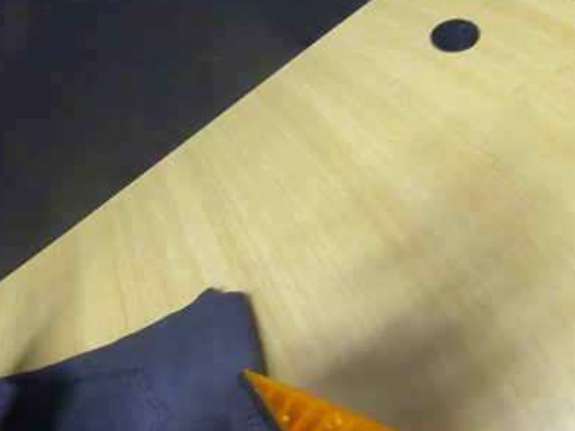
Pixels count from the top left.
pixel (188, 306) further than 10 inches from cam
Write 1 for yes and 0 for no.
1
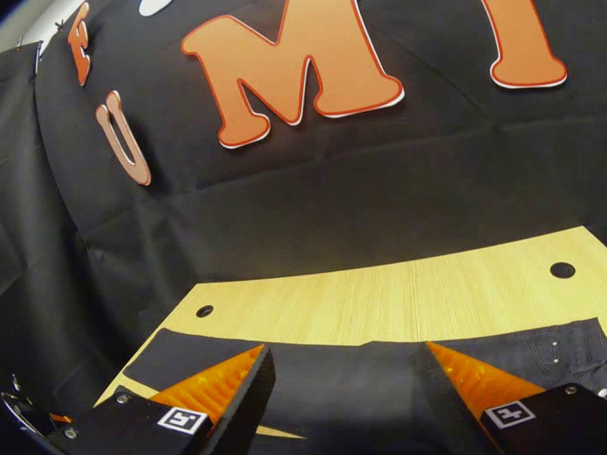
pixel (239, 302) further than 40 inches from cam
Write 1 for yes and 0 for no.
0
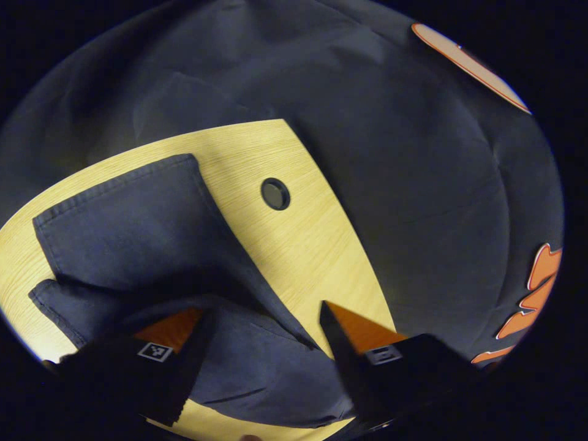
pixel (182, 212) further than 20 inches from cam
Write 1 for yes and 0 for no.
0
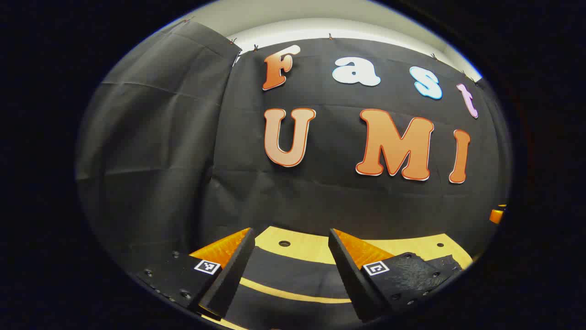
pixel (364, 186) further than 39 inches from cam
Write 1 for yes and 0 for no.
0
